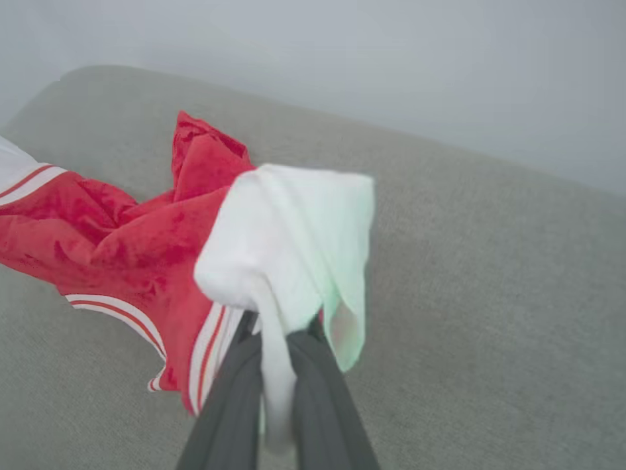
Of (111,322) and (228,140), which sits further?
(228,140)

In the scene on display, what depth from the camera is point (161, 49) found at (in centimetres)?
60.9

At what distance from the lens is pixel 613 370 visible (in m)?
0.26

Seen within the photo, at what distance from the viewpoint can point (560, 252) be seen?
306 millimetres

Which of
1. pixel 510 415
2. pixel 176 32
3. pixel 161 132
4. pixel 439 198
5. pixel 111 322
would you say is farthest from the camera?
pixel 176 32

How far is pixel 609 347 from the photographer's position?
265mm

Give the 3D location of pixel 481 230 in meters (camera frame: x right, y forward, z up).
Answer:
(0.150, 0.316, 0.004)

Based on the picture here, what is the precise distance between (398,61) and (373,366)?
39.2 centimetres

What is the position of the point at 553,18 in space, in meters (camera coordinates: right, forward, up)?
(0.243, 0.353, 0.219)

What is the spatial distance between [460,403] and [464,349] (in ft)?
0.13

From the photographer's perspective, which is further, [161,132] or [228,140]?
[161,132]

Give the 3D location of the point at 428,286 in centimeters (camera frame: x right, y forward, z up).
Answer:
(9.5, 28.8, -4.3)

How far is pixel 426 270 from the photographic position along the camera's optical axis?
29.5 centimetres

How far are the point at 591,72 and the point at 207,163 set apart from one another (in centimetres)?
42.0

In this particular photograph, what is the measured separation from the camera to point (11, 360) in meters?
0.29

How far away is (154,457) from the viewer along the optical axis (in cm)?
24.2

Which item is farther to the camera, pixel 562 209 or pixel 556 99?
pixel 556 99

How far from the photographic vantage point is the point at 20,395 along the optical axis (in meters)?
0.28

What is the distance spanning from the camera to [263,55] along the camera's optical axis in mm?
529

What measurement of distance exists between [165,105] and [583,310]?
512mm

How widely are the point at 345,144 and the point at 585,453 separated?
32.4cm

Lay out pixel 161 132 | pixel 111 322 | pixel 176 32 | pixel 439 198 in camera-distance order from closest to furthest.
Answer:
pixel 111 322
pixel 439 198
pixel 161 132
pixel 176 32

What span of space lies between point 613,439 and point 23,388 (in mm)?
480
